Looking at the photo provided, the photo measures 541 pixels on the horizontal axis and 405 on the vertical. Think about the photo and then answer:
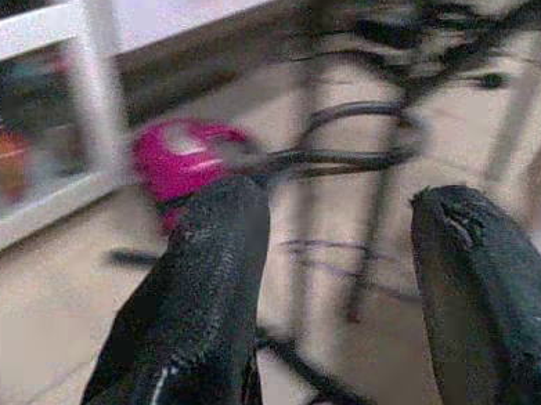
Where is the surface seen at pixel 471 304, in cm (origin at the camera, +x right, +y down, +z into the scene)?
(2.5, 1.3, 7.1)

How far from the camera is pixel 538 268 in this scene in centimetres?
7.0

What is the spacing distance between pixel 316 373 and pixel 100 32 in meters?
0.719

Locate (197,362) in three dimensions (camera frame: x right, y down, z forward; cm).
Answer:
(-0.8, 1.7, 6.1)

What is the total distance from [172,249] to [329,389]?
89.7cm

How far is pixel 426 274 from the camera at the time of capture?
3.47 inches

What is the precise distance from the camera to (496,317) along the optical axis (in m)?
0.065

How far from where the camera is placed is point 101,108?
111.7cm

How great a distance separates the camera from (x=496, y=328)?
6.5 cm

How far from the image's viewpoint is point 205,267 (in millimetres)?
71

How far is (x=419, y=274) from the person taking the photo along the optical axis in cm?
9.3

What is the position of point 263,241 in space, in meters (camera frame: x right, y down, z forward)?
(-0.001, 0.006, 0.089)

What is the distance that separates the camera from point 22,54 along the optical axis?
97.5 cm

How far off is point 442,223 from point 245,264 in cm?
2.9

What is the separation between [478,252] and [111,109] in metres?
1.137

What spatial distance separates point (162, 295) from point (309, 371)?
91.3 centimetres

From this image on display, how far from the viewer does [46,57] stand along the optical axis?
1.006 meters
